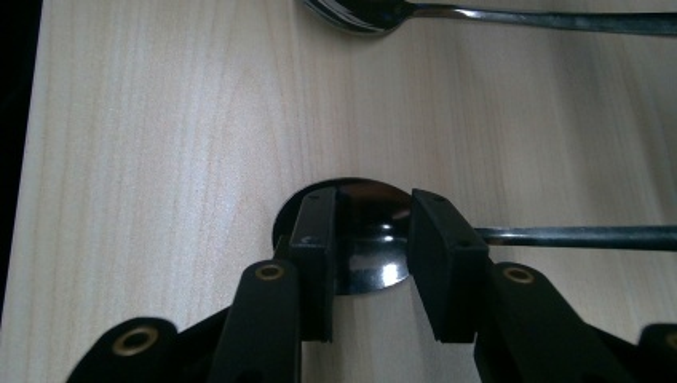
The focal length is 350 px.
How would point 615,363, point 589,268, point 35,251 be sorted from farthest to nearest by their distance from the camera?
point 589,268
point 35,251
point 615,363

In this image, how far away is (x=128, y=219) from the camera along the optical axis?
4.25 inches

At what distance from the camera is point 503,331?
0.06 meters

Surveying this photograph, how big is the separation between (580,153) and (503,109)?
0.112 feet

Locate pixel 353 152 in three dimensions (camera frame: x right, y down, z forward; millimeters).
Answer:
(5, -14, 121)

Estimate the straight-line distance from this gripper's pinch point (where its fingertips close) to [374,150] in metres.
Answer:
0.02

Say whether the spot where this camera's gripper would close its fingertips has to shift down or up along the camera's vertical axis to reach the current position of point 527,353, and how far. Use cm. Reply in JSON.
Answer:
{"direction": "down", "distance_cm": 1.6}

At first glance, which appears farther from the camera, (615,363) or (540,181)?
(540,181)

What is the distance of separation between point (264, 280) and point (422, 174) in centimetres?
7.6

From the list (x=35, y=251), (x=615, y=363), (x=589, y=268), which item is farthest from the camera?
(x=589, y=268)

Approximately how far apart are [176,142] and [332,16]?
0.226 feet

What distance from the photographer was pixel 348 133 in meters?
0.12

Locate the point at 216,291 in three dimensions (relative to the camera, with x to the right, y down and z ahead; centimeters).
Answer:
(-3.8, 3.1, 10.7)

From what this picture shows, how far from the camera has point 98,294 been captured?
4.04 inches

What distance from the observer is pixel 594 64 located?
0.14 m

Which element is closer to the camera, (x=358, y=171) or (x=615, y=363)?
(x=615, y=363)

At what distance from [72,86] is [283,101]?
69mm

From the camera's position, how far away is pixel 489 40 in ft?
0.45

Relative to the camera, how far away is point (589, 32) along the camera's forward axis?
14.3 centimetres

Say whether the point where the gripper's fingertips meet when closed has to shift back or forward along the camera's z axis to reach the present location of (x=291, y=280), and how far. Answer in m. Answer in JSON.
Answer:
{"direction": "back", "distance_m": 0.048}

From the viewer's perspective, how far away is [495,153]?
5.02 inches

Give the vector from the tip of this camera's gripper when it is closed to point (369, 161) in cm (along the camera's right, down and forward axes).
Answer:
(0.2, -1.7, 0.9)

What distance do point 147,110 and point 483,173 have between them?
118 millimetres

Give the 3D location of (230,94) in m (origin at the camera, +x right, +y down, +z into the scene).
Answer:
(-0.037, -0.033, 0.120)

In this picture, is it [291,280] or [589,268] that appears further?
[589,268]

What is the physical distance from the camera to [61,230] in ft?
0.34

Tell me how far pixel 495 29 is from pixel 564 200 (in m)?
0.07
